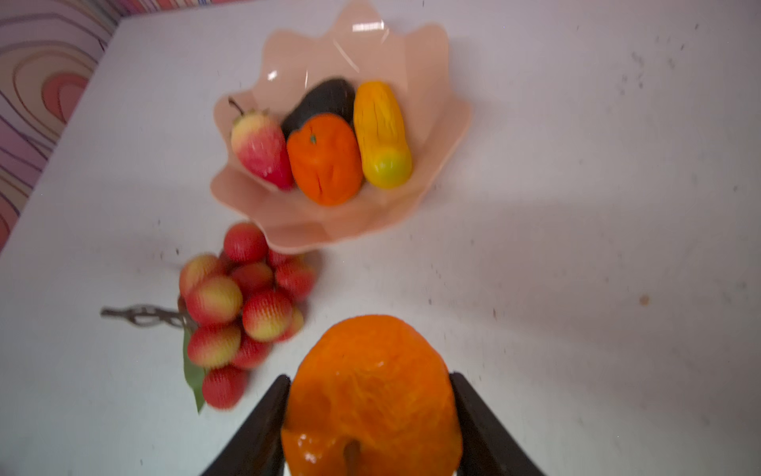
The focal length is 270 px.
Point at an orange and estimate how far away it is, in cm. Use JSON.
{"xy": [371, 395], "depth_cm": 7.2}
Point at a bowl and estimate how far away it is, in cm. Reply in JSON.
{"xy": [360, 52], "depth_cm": 29.8}
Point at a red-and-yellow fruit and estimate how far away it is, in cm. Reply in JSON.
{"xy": [215, 342], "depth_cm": 20.9}
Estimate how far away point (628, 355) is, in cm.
20.4
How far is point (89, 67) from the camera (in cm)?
52.7
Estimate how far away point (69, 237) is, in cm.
38.3
